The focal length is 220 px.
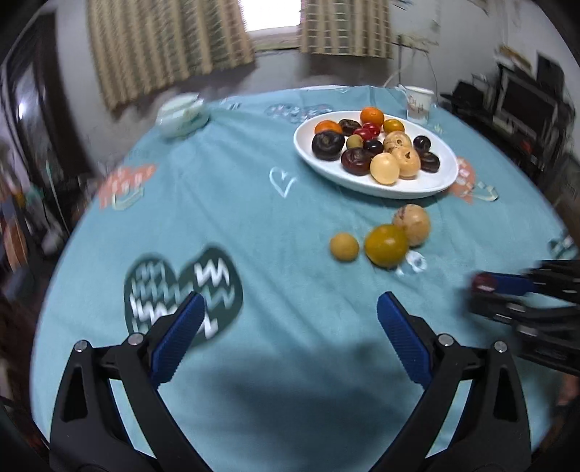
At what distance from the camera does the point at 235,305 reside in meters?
0.18

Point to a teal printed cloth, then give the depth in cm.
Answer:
[254, 203], 26.4 cm

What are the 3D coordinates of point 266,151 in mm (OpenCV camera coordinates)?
(-38, -126, 342)

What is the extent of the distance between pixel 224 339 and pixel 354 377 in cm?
10.6

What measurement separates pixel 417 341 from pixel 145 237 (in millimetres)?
290

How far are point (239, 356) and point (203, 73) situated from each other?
40.51 inches

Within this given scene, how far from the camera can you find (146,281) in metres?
0.20

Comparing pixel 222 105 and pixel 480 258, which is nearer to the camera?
pixel 480 258

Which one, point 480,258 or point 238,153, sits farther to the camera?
point 238,153

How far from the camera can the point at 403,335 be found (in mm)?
80

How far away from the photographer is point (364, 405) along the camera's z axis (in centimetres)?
11.5

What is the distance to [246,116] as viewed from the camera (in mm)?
464

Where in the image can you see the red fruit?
[484,282]

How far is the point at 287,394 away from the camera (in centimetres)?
12.8

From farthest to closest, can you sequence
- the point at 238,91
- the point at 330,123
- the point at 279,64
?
the point at 238,91
the point at 279,64
the point at 330,123

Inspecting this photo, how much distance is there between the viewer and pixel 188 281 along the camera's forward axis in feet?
0.65

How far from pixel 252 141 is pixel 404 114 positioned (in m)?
0.39

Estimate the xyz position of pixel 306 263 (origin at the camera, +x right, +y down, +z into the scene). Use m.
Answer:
(0.016, 0.030, 0.205)

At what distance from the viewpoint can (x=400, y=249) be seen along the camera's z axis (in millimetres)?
175
